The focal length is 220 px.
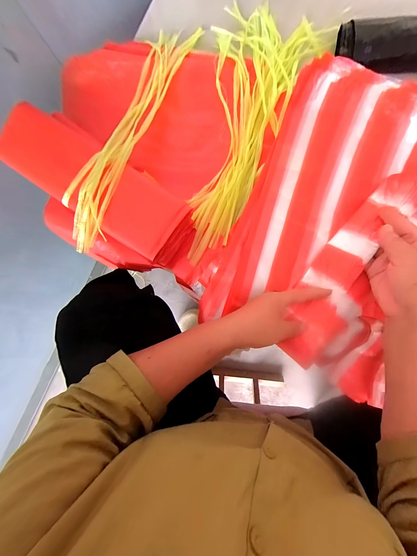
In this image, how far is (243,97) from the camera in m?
0.417

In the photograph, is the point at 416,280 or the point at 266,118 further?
the point at 266,118

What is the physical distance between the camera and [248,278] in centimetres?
35.6

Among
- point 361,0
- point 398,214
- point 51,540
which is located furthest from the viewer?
point 361,0

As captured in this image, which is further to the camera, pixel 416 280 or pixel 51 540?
pixel 416 280

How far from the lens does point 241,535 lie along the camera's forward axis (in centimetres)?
18.4

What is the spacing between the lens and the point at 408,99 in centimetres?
31.0

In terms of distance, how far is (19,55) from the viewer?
0.403 m

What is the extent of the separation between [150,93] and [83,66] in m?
0.170

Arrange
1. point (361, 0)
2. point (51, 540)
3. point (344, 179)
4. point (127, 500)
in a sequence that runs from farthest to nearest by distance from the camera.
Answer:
point (361, 0) → point (344, 179) → point (127, 500) → point (51, 540)

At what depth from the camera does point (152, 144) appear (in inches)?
16.33

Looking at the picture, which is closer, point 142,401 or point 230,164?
point 142,401

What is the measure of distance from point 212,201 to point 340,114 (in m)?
0.233

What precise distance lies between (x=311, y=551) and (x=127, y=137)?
575 mm

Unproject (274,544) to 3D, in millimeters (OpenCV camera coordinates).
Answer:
(56, 225, 184)

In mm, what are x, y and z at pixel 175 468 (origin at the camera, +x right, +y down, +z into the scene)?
(-34, 195, 223)

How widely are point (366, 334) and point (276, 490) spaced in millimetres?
257

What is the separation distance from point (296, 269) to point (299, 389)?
0.650m

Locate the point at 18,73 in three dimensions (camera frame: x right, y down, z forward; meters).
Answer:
(-0.357, -0.385, 0.410)

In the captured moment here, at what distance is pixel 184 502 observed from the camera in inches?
7.66

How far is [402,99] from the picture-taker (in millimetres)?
311

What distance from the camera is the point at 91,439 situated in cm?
24.2

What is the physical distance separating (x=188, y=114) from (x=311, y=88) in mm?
240
